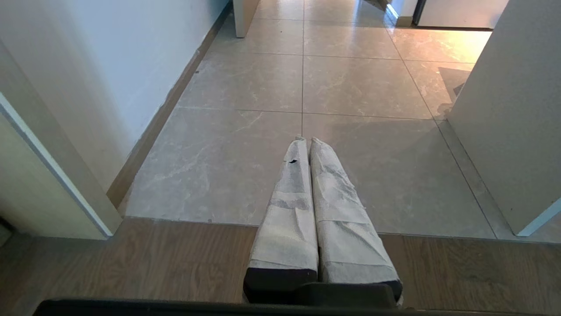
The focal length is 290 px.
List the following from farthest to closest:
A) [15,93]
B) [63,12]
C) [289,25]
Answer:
[289,25] → [63,12] → [15,93]

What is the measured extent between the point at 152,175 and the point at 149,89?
0.356 m

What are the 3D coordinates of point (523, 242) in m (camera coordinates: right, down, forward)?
(0.749, 0.244, 0.863)

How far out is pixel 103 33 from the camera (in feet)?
2.737

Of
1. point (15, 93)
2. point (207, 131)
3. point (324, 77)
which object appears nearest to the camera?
point (15, 93)

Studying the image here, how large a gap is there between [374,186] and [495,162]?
1.388ft

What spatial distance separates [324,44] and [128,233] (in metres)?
1.607

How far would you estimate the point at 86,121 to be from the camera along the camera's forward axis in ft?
2.593

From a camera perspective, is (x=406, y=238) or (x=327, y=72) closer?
(x=406, y=238)

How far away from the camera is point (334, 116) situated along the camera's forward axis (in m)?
1.306

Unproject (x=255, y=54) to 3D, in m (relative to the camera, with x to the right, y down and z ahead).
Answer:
(-0.150, -0.659, 1.745)

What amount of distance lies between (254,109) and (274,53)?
0.617 metres

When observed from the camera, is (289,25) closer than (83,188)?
No

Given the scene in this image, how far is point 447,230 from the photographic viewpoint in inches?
34.95

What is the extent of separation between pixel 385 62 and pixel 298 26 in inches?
29.31

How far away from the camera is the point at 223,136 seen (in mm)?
1186

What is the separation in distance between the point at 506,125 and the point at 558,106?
0.185m

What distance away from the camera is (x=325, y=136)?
1.186 metres

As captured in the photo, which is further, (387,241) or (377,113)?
(377,113)

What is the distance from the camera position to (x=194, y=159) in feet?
3.558

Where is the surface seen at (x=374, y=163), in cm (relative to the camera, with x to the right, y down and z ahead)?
(36.4, 0.3, 109.5)

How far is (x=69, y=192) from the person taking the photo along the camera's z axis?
2.298ft

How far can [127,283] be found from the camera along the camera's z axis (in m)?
0.754
